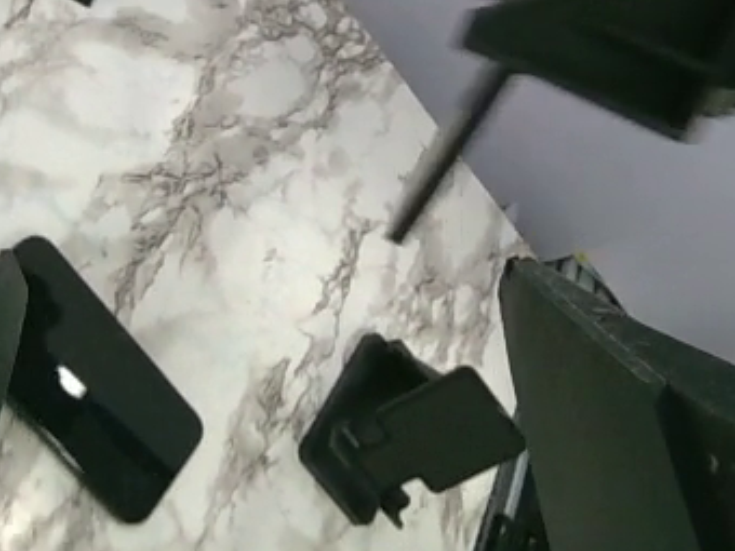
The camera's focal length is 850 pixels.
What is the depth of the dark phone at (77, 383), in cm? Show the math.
Actual size ≈ 6.8 cm
Edge pixels: (31, 424), (131, 338)
Size in pixels = sqrt((131 - 31)^2 + (424 - 338)^2) = 132 px
Distance from the camera = focal length * actual size / size in pixels = 850 * 6.8 / 132 = 43.8 cm
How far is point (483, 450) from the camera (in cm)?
49.3
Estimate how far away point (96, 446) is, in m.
0.420
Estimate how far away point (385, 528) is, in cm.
54.8
